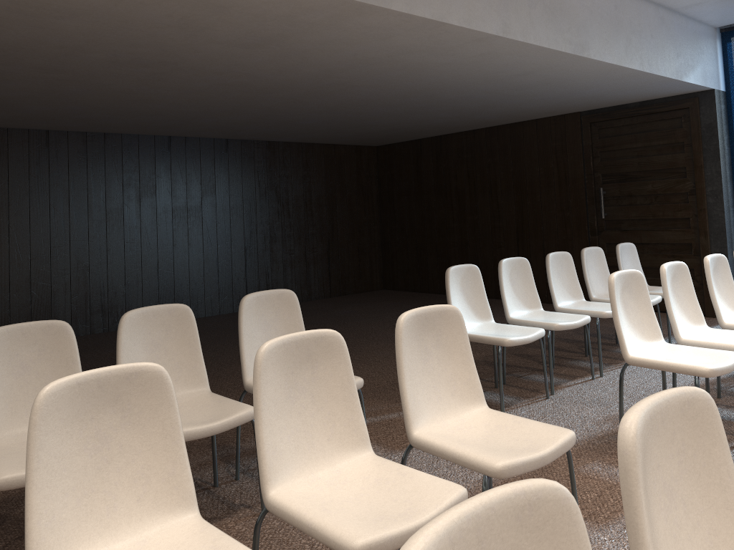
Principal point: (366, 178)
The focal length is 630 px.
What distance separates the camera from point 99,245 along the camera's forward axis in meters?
7.71

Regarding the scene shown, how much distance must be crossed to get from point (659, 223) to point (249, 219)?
5.41 metres

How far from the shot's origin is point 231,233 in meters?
8.90

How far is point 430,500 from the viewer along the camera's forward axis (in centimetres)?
177

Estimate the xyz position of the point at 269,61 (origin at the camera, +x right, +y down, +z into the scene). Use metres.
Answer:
(-0.73, -0.87, 4.72)

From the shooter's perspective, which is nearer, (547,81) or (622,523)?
(622,523)

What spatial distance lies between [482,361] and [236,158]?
16.6 ft

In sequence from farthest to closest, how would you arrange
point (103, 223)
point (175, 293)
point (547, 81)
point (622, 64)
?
point (175, 293)
point (103, 223)
point (547, 81)
point (622, 64)

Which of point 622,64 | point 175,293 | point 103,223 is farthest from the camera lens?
point 175,293

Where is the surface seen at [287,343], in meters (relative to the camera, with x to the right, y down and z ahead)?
(-0.26, 0.54, 2.04)

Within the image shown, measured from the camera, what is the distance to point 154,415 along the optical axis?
1.75 metres

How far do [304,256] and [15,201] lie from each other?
4.07m

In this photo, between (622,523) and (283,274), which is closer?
(622,523)

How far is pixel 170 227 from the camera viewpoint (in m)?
8.33

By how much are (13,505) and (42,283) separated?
4.83 m

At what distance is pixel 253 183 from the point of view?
30.2 ft

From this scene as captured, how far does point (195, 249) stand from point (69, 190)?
70.5 inches

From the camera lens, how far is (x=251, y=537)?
8.32 ft

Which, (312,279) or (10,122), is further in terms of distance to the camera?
(312,279)

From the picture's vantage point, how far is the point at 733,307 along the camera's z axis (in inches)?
169

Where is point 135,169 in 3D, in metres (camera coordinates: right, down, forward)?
(-2.97, -0.11, 8.08)

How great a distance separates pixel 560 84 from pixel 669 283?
275cm

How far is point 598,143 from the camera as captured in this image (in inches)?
307
